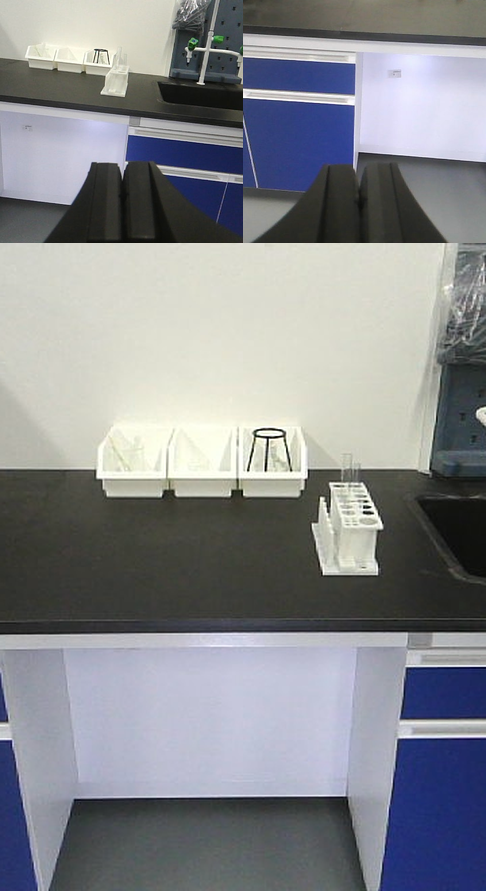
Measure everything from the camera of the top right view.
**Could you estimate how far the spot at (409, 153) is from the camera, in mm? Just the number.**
1449

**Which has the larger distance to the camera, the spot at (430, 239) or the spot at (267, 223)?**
spot at (267, 223)

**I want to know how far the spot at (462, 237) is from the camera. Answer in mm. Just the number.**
1092

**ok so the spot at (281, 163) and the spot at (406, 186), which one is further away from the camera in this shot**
spot at (281, 163)

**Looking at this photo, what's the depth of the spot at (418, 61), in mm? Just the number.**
1196

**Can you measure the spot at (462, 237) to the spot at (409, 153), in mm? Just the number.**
464

